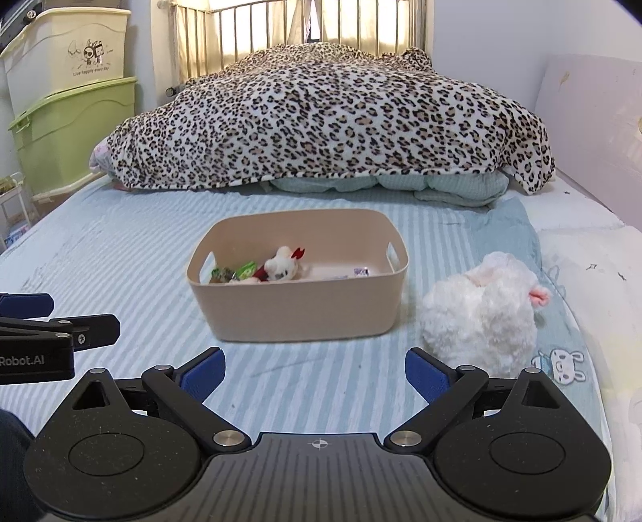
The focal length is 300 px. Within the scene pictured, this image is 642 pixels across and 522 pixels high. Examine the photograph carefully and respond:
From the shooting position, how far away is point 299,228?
51.5 centimetres

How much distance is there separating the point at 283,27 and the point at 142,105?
3.402 ft

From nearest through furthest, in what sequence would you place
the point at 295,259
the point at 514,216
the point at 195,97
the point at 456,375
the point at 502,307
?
the point at 456,375
the point at 502,307
the point at 295,259
the point at 514,216
the point at 195,97

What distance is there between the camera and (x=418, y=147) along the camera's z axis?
663 millimetres

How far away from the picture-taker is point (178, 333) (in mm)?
424

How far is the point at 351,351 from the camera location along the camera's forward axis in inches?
15.76

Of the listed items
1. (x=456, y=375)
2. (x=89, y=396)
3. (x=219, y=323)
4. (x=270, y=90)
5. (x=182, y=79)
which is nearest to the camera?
(x=89, y=396)

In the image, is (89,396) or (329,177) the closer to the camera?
(89,396)

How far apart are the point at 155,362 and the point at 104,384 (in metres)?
0.363

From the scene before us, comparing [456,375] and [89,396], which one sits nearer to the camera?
[89,396]

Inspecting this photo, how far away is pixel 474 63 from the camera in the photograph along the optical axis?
0.939m

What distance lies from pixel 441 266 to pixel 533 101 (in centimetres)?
120.1

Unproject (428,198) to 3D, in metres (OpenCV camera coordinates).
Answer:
(0.310, -0.238, 0.791)

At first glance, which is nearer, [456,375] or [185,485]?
[185,485]

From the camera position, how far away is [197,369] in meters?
0.100

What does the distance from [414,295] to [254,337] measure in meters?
0.265

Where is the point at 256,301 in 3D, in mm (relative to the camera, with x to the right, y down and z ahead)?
(-75, 23, 355)

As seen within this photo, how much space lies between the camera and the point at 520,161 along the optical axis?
64.3cm

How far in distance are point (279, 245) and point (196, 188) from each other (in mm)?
492

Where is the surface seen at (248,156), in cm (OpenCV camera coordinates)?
(-19.1, -34.3, 75.6)

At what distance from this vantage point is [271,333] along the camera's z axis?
39.7cm

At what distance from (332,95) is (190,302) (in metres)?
0.599

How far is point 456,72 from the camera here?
99.5 centimetres
